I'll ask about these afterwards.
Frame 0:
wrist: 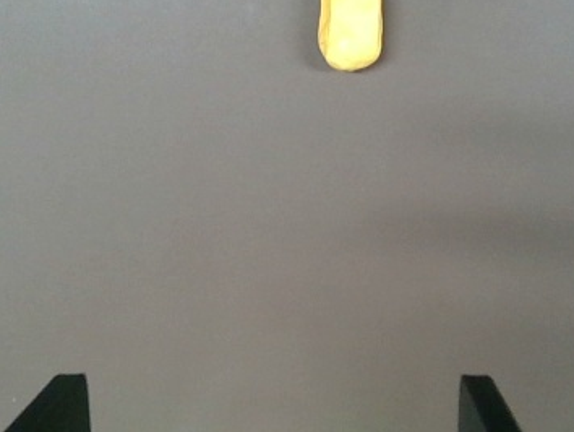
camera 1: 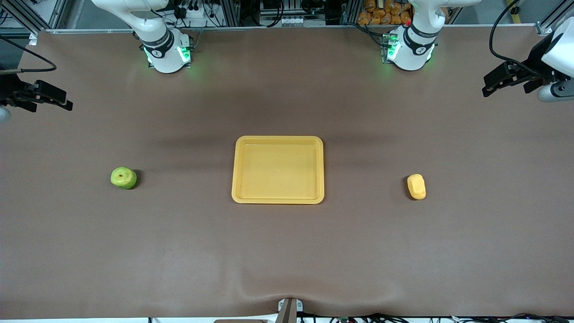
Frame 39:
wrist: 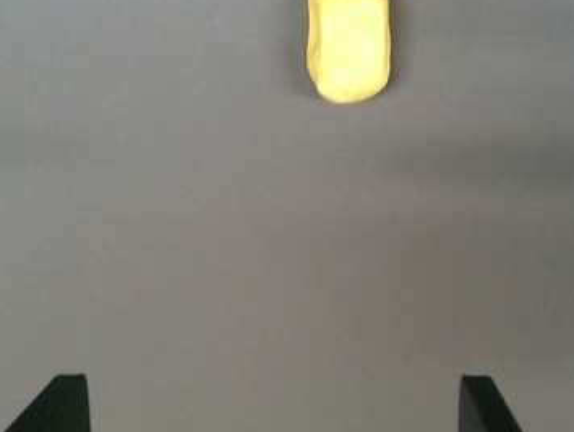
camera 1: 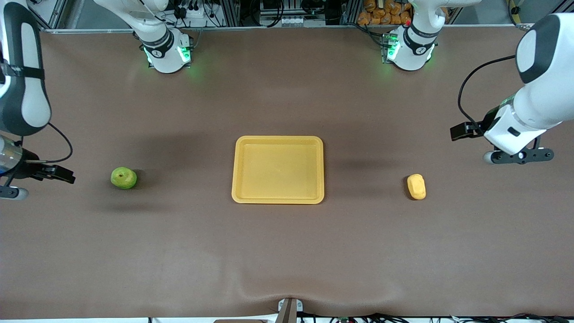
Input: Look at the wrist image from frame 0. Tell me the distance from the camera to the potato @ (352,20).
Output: Roughly 538 mm from the viewpoint.
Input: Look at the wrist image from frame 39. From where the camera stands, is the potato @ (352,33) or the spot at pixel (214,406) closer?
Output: The potato @ (352,33), by the look of it.
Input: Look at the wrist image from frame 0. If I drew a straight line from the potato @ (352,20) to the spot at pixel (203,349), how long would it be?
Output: Around 387 mm, point to point.
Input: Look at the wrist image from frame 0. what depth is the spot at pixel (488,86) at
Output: I'd estimate 592 mm.
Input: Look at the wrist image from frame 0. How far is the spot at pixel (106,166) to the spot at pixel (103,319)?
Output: roughly 172 mm
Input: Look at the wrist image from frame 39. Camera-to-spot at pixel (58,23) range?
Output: The spot at pixel (58,23) sits about 472 mm away.
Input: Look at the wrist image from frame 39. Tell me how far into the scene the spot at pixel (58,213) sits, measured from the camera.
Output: About 535 mm from the camera.
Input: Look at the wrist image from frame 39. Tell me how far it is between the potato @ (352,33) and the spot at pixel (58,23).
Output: Straight line: 227 mm.
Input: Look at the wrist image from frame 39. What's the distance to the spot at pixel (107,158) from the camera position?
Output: The spot at pixel (107,158) sits about 510 mm away.
